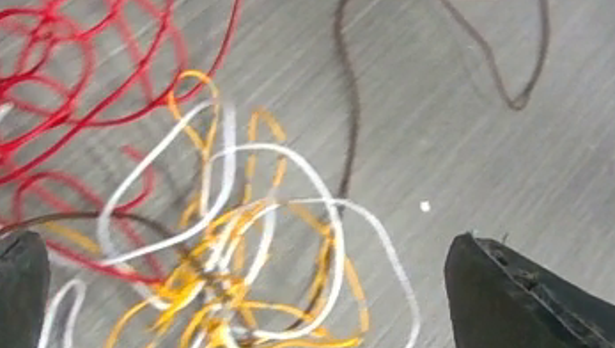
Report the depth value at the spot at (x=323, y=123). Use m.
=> ~0.324 m.
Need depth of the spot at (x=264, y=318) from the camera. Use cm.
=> ~31.0 cm.
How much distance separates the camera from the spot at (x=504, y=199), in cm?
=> ~39.6 cm.
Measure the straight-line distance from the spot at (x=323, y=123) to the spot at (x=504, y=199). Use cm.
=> ~12.3 cm.
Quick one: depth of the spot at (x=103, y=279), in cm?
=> ~26.7 cm.
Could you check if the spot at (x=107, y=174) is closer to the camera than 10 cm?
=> Nope.
